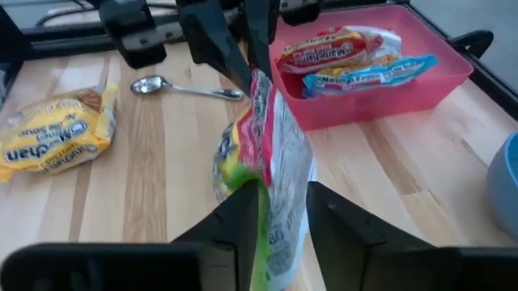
Depth reading at the small teal container at 503,170?
A: 0.470 m
B: 0.249 m
C: 0.886 m
B

Where's the small teal container at 503,170 relative to the claw, left or right?
A: left
B: right
B

